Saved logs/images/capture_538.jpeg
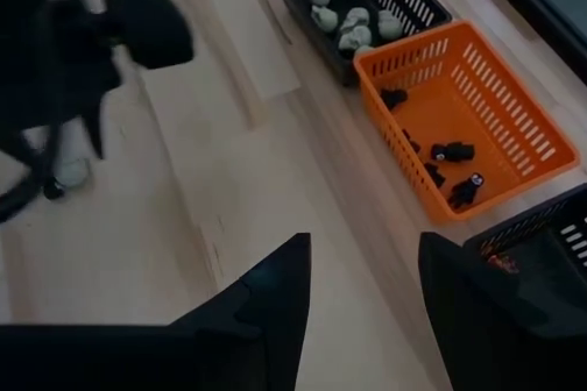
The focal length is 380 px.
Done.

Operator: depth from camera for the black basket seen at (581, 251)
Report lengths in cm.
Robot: 28.5 cm
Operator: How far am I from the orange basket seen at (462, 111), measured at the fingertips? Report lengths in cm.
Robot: 28.2 cm
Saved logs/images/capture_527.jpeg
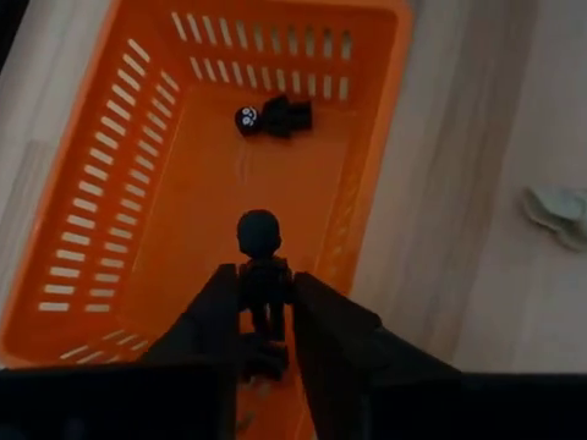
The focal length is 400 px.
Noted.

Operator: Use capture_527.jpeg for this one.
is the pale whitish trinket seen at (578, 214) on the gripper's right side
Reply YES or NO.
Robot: YES
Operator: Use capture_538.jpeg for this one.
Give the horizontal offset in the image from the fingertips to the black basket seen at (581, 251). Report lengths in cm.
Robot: 18.3 cm to the right
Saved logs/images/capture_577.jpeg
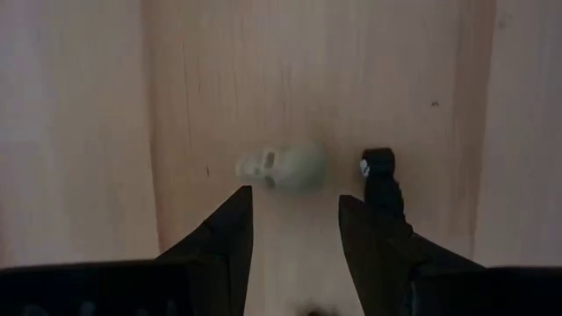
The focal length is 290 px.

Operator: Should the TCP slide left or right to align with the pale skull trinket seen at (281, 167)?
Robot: Left
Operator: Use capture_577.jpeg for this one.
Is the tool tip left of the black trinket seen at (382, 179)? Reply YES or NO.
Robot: YES
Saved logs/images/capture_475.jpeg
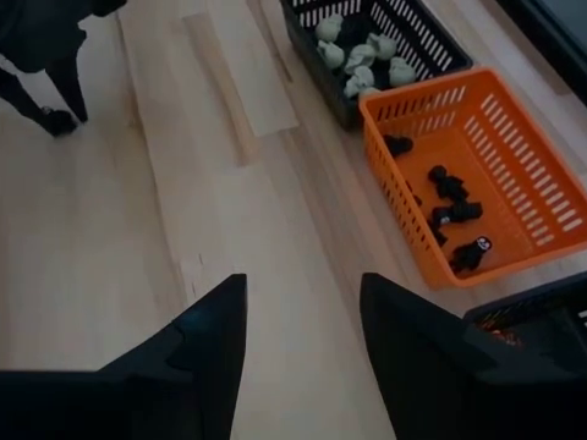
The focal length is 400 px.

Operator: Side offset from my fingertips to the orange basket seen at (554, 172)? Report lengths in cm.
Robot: 19.0 cm to the right
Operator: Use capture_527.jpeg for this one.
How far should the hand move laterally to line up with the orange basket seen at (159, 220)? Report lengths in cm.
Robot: 5.4 cm to the left
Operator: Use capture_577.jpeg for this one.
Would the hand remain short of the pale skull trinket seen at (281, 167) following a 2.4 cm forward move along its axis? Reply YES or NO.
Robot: NO
